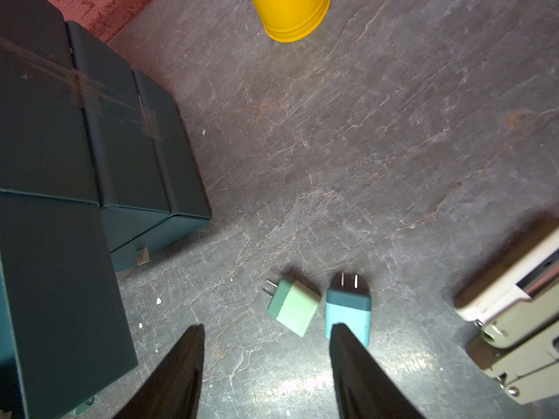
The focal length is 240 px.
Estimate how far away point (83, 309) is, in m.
0.141
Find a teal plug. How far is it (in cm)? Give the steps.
Pixel: (348, 304)
Endpoints: (326, 308), (370, 311)
Size in pixels = √((370 - 326)² + (311 - 308)²) = 44 px
Actual size ≈ 4.0 cm
Distance from the camera = focal length × actual size / size in pixels = 240 × 4.0 / 44 = 21.8 cm
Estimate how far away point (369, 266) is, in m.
0.246
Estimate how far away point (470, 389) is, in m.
0.205
